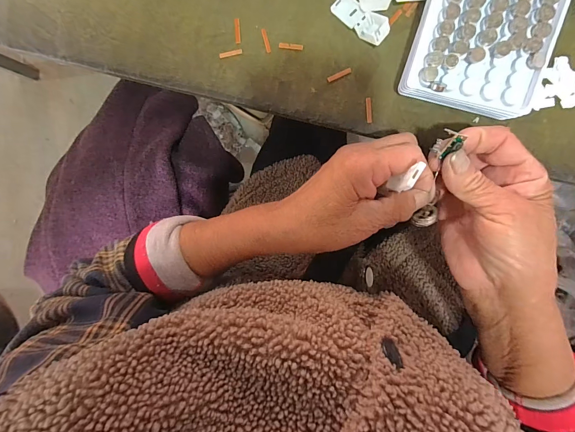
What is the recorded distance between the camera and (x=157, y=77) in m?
0.302

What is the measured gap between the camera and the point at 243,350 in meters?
0.172

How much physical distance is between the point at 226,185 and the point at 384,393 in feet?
1.496

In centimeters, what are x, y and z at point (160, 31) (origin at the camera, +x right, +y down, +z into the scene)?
(-12.4, -17.9, 29.8)

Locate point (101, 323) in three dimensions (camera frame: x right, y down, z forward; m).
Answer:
(-0.136, 0.079, 0.225)

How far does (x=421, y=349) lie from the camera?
195mm

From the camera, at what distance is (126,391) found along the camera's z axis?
0.504 ft

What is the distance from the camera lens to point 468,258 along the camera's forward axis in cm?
23.1

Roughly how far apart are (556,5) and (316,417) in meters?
0.323

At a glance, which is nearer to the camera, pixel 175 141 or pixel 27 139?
pixel 175 141

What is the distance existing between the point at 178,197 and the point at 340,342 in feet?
1.299

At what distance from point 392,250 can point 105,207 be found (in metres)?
0.428

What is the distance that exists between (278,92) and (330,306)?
0.199m

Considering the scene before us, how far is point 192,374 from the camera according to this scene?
0.560ft

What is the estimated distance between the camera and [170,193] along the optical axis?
48.7 centimetres

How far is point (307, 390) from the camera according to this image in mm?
170

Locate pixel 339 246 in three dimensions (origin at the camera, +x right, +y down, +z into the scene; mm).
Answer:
(39, 23, 229)

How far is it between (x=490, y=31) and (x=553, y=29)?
42mm

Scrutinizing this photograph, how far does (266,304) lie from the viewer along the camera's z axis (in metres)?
0.219

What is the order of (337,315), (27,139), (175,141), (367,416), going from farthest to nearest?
(27,139) > (175,141) > (337,315) > (367,416)

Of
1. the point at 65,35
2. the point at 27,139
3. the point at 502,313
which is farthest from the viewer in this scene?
the point at 27,139

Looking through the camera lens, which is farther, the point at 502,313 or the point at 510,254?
the point at 502,313
